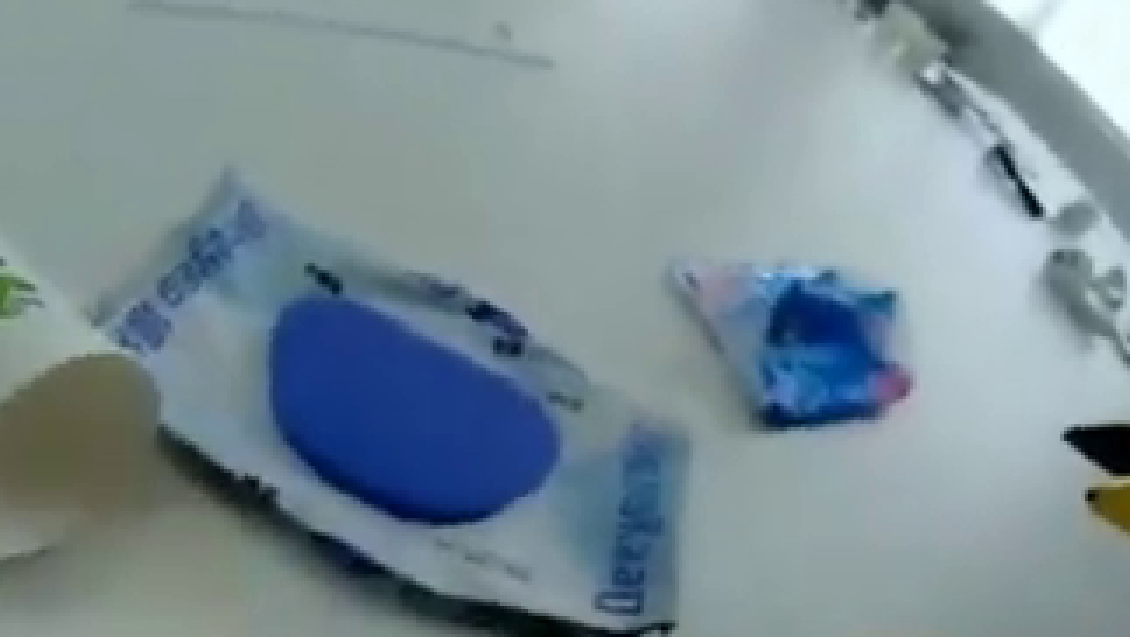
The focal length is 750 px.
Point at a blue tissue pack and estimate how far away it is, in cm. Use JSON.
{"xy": [795, 341], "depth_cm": 38.2}
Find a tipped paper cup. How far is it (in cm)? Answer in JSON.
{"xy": [22, 393], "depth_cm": 14.6}
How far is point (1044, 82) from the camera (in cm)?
190.5
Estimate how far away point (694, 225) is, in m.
0.440
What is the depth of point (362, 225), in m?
0.322
